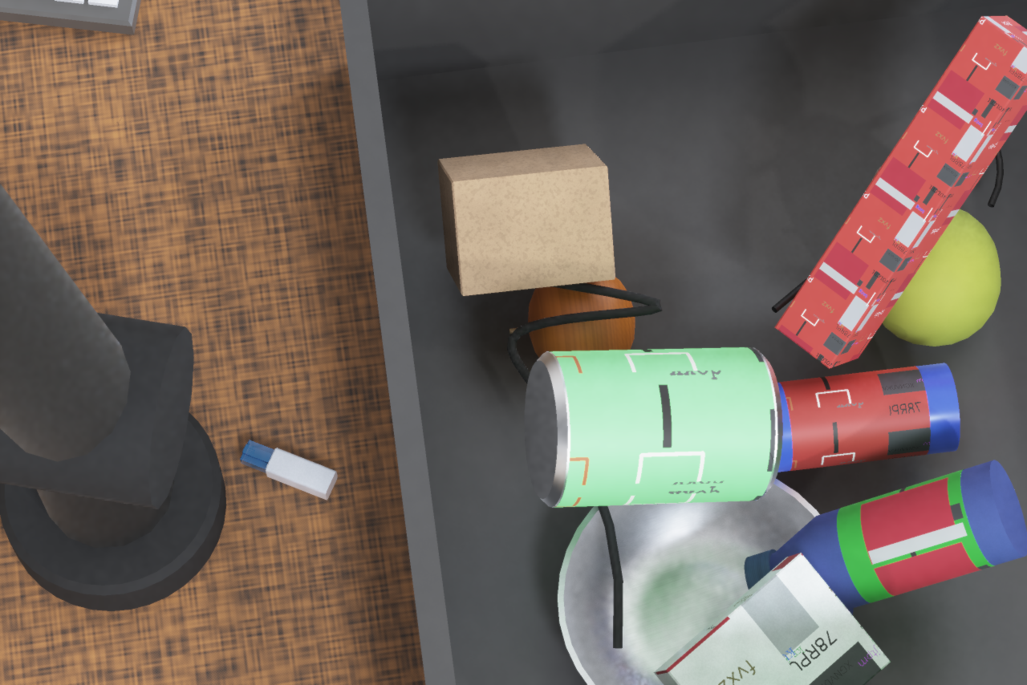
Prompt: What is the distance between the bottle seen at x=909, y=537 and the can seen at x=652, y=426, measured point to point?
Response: I get 0.14 m.

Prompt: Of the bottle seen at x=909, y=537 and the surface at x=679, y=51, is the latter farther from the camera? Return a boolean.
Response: true

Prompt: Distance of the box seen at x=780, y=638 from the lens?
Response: Close to 1.40 m.

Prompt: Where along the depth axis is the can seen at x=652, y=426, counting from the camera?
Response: It's 1.37 m away.

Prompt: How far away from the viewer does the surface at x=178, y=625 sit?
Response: Close to 1.49 m.

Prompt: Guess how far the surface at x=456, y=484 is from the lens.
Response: Close to 1.52 m.

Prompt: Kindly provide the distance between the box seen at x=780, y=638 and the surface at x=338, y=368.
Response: Straight line: 0.29 m.

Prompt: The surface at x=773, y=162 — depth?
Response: Looks like 1.59 m.

